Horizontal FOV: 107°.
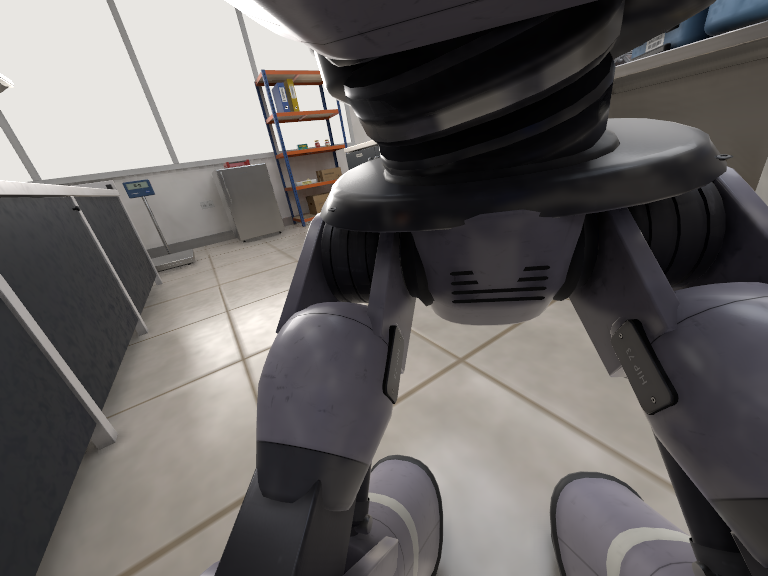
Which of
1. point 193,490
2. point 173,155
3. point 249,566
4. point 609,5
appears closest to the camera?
point 609,5

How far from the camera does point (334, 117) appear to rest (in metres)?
4.261

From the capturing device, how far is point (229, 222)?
3.878 metres

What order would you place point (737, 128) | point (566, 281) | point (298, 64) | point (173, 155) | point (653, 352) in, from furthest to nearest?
point (298, 64), point (173, 155), point (737, 128), point (566, 281), point (653, 352)

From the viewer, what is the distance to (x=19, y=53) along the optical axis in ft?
8.600

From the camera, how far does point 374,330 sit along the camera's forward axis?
24.6 cm

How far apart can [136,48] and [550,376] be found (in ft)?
15.313

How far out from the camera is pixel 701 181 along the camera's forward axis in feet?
0.665

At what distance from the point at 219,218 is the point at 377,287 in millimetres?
4251

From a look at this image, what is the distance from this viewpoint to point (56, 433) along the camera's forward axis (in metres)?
0.656

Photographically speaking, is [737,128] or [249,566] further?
[737,128]

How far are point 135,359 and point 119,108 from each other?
10.831 feet

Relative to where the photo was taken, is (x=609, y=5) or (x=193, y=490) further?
(x=193, y=490)

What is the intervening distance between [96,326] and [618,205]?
147.3 cm

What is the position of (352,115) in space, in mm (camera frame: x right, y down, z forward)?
(-483, -2645, 4404)

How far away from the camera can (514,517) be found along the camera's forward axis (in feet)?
1.742

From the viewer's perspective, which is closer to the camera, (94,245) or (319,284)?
(319,284)

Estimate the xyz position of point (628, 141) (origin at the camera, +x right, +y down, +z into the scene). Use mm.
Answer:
(194, -116, 227)

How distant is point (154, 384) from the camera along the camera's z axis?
109.4cm

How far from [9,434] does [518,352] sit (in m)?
1.219

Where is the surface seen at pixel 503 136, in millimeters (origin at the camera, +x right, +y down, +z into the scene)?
(83, -105, 200)

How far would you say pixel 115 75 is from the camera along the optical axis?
297.4 cm

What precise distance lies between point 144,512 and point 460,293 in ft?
2.871
